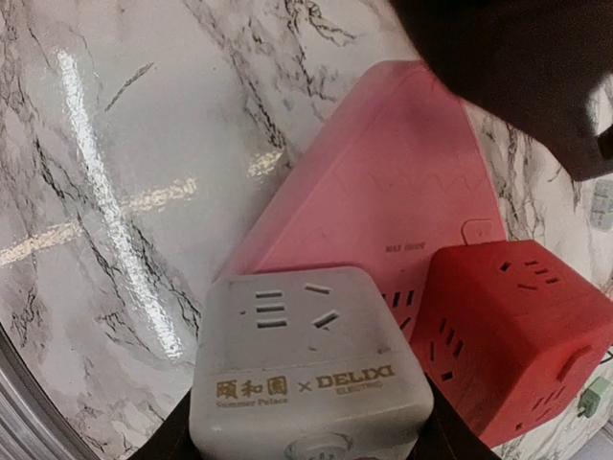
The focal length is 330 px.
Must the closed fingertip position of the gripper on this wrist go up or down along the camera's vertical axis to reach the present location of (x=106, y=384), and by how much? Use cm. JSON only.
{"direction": "down", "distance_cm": 3.5}

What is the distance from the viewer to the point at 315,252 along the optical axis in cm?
10.5

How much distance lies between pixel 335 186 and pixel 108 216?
0.099 metres

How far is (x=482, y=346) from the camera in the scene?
0.084 m

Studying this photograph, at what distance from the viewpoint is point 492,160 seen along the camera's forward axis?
0.162 m

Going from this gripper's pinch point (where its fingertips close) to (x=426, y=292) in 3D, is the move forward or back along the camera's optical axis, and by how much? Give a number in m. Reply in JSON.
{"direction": "forward", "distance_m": 0.024}

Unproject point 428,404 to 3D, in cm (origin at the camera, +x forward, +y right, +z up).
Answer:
(5.8, 2.7, -3.7)

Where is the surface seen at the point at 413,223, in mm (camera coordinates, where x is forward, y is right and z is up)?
(108, 39, 1)

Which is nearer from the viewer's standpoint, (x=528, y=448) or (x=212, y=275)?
(x=212, y=275)

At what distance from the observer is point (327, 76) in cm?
13.4

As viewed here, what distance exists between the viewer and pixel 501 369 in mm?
74

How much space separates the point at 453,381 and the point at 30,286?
0.191 metres

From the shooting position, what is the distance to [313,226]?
0.336ft

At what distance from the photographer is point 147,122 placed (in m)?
0.123

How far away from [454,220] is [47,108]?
175 millimetres

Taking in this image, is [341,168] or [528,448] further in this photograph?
[528,448]

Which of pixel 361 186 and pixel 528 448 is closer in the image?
pixel 361 186

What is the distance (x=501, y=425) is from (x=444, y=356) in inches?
1.27

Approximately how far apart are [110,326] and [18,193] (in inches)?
3.12

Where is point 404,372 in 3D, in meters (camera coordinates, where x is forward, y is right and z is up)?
(0.064, 0.023, -0.031)

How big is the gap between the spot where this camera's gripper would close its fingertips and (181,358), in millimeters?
86

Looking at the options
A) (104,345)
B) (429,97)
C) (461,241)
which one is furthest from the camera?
(104,345)

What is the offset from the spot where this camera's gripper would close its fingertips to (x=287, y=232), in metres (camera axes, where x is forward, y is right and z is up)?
(0.008, -0.004, 0.050)

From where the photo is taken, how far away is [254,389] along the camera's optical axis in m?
0.061

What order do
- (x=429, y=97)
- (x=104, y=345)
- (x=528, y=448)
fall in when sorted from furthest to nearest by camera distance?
(x=528, y=448) > (x=104, y=345) > (x=429, y=97)

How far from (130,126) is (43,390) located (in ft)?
0.537

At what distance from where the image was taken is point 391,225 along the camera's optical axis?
0.107m
